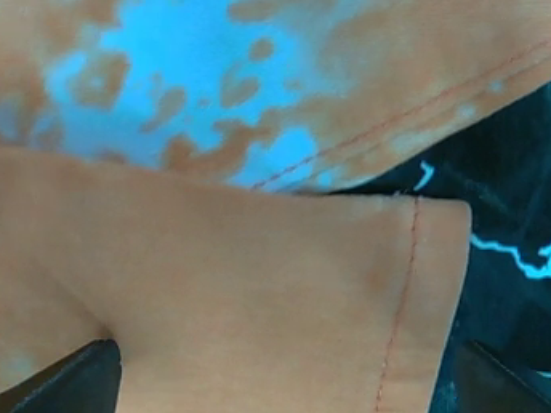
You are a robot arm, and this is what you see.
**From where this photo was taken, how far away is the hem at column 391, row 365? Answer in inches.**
6.1 in

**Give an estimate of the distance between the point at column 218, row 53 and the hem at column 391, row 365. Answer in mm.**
85 mm

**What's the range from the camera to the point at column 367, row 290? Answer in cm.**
14.8 cm

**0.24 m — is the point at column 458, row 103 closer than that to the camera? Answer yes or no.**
yes

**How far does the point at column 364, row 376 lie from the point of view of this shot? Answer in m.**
0.156 m

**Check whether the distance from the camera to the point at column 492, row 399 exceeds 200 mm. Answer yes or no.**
no

